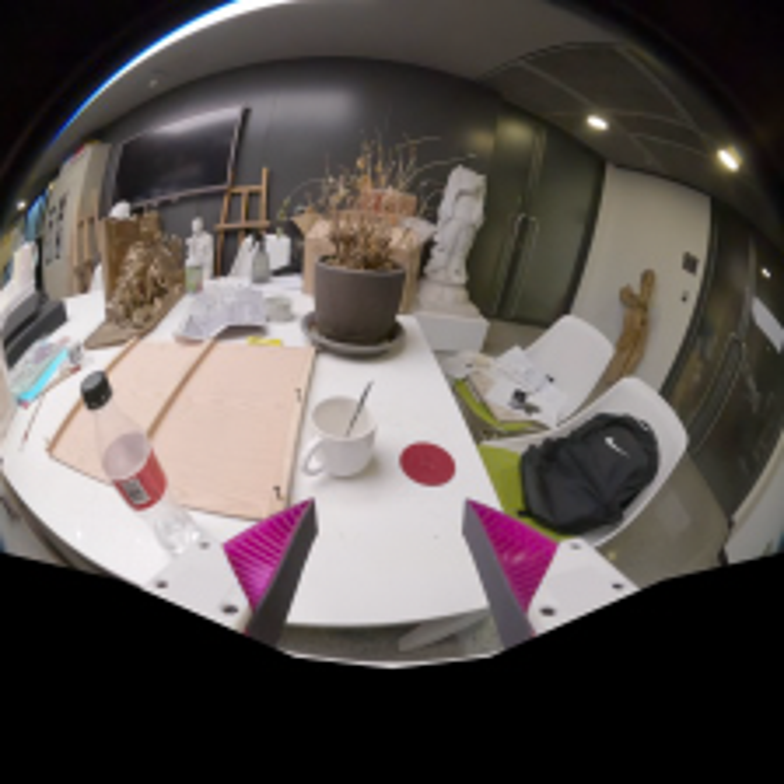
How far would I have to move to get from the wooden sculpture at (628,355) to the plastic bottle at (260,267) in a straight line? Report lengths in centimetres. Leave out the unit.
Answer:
329.7
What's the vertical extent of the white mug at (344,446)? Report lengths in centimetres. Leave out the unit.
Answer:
8.8
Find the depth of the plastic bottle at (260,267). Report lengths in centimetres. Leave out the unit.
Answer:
106.3
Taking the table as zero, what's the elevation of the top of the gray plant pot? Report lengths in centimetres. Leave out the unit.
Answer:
18.6
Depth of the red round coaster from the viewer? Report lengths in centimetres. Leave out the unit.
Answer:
47.5
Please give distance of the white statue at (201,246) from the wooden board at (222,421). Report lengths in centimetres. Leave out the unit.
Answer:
227.9
